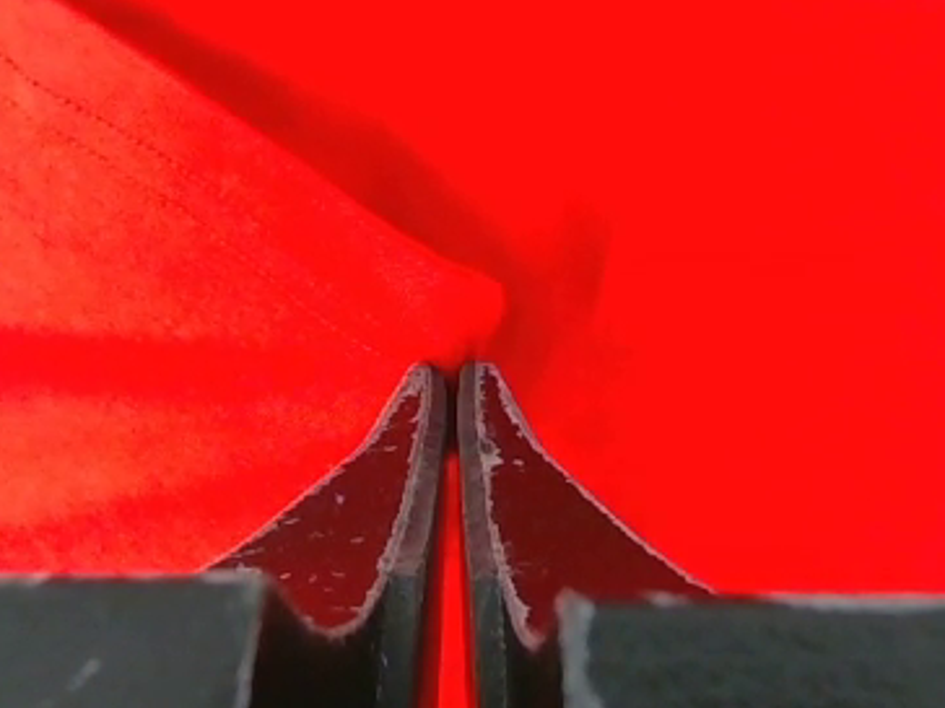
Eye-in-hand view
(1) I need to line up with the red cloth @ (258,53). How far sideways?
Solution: Estimate: 3.4 cm to the left.
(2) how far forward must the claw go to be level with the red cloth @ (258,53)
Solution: Looks like 5.8 cm.
